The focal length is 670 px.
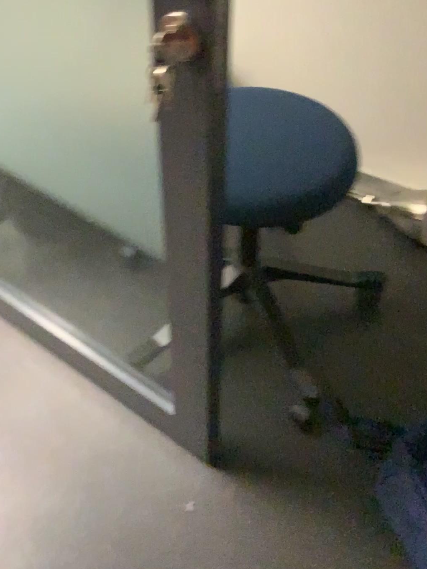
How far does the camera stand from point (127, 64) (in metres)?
0.86

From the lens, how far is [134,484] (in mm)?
1369

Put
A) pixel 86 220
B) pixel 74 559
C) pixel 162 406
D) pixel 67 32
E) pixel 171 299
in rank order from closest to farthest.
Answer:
pixel 67 32, pixel 171 299, pixel 74 559, pixel 162 406, pixel 86 220

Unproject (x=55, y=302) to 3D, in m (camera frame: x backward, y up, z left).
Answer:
(-1.68, -0.04, 0.39)

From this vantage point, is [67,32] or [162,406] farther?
[162,406]

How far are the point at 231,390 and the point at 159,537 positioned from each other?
1.17 feet

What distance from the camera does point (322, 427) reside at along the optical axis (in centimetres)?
145

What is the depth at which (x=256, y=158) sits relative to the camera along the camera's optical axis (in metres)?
1.25

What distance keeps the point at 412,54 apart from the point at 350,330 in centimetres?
70

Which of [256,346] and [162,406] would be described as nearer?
[162,406]

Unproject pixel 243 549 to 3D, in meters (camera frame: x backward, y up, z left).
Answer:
(-1.29, -0.49, -0.06)

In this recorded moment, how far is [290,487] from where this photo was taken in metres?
1.37

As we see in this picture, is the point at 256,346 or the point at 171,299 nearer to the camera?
the point at 171,299

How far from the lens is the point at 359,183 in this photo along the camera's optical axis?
1.96m

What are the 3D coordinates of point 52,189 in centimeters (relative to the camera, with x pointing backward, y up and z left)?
(-122, 17, 30)

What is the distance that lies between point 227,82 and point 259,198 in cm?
37

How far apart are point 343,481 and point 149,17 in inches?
39.4

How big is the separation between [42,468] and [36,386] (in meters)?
0.20

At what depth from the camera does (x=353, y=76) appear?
1.77 m

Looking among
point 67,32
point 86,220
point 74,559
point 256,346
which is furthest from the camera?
point 86,220

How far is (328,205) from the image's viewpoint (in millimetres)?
1211

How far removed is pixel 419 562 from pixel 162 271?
681mm

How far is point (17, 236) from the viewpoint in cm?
185
